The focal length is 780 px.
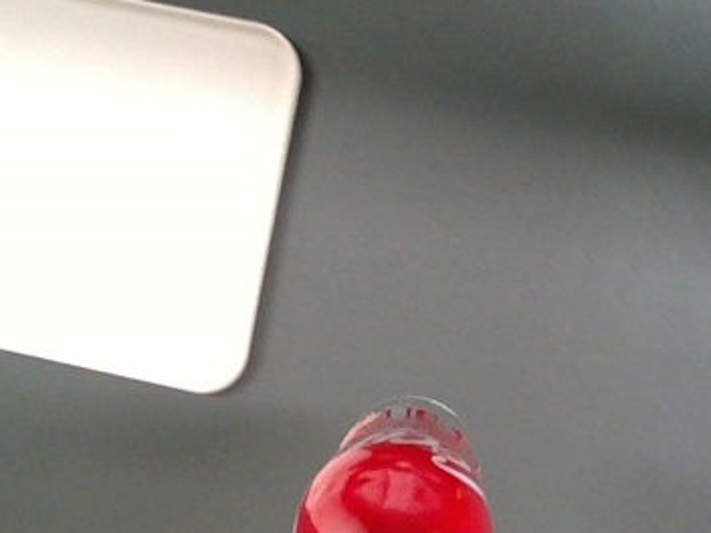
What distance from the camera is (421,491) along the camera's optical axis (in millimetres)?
185

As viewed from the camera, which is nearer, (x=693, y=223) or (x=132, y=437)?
(x=693, y=223)

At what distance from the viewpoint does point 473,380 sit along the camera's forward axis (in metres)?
0.56

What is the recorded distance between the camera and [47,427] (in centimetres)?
59.4

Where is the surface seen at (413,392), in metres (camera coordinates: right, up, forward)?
(0.042, -0.092, 0.562)

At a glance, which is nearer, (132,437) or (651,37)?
(651,37)

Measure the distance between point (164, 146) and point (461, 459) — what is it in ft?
1.38

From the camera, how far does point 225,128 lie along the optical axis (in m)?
0.58

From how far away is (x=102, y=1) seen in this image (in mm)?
587

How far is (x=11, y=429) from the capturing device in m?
0.60

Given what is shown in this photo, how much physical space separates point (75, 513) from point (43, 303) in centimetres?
16.1

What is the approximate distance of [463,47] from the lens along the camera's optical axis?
21.98 inches

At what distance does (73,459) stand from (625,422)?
0.41 metres

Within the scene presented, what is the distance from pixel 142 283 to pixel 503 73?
0.989 ft

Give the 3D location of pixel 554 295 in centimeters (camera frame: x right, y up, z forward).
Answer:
(14.3, -2.1, 55.0)

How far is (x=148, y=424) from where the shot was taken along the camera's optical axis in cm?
58.5

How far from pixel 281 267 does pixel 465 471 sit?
0.38 m

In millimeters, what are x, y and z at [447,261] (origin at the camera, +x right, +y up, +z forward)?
(66, 3, 559)

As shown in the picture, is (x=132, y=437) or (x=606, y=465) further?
(x=132, y=437)

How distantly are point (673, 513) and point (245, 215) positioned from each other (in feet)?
1.25

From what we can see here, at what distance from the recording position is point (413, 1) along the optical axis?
56.2 centimetres
